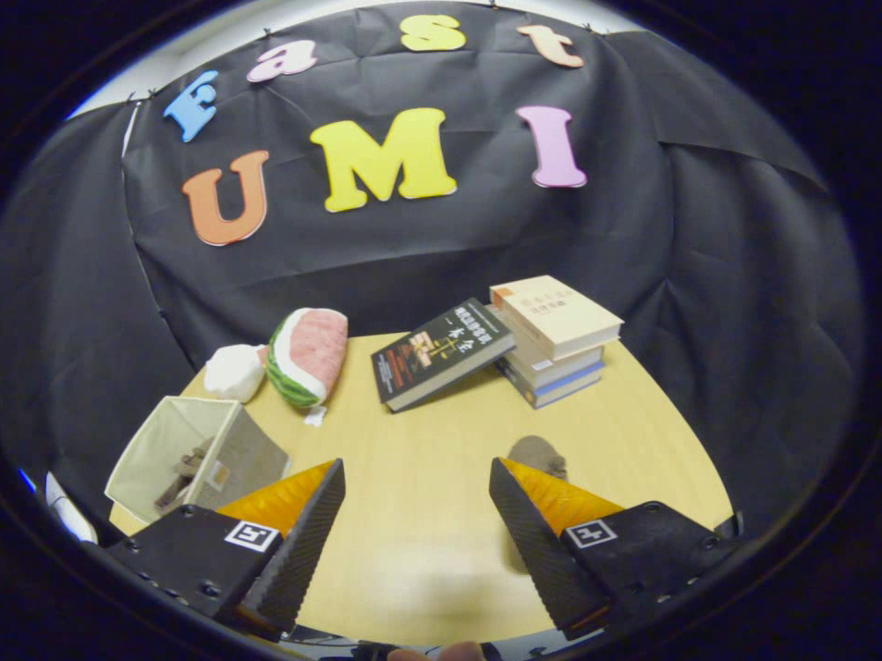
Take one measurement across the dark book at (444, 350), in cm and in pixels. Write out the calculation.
Physical size ≈ 26.5 cm
Edge pixels: (377, 388), (500, 319)
Size in pixels = √((500 − 377)² + (388 − 319)²) = 141 px
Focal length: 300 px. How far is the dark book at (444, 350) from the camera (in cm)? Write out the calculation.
Depth = focal length × physical size / size in pixels = 300 × 26.5 / 141 = 56.4 cm
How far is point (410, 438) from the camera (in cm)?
45.8
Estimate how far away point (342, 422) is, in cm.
51.2
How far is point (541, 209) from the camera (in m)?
0.703
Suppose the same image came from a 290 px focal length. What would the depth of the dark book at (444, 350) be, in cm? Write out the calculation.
Depth = focal length × physical size / size in pixels = 290 × 26.5 / 141 = 54.5 cm
